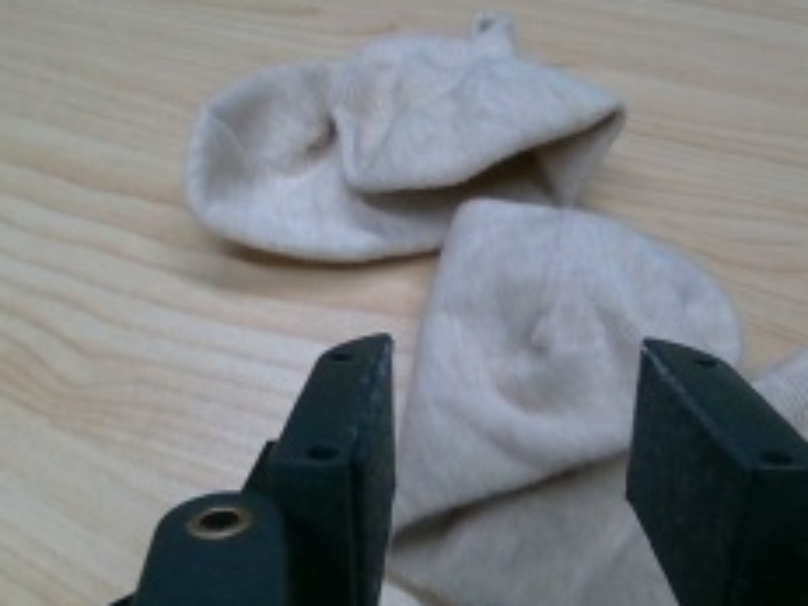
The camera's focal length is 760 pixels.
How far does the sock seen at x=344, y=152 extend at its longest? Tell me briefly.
Approximately 10.5 cm.

